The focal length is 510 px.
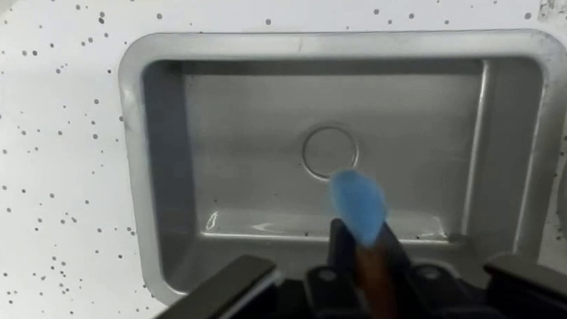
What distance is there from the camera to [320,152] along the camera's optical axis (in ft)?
1.219

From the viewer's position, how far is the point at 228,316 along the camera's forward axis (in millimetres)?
104

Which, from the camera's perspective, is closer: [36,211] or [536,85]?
[536,85]

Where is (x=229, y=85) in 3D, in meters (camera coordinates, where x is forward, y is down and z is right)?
(0.362, -0.051, -0.038)

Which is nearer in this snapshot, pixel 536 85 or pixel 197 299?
pixel 197 299

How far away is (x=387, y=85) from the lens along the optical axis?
1.152 ft

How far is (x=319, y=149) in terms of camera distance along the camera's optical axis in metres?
0.371

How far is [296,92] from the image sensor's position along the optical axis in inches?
14.13

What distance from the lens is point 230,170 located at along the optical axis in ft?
1.255

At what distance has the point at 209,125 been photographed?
373 millimetres

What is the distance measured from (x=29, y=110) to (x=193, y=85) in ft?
0.351

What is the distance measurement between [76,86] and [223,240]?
0.159 meters

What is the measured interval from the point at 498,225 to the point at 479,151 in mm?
53

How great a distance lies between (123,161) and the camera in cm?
32.3

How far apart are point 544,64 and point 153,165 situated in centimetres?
23.1

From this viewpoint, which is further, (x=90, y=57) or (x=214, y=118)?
(x=214, y=118)

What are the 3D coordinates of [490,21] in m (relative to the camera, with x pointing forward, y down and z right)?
(0.272, -0.071, 0.106)

